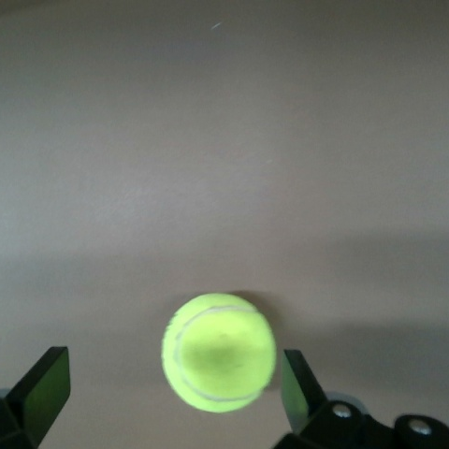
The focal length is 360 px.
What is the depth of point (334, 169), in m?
0.228
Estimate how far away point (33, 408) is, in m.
0.118
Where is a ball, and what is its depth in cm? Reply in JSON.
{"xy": [219, 352], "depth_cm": 20.6}
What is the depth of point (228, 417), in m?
0.247
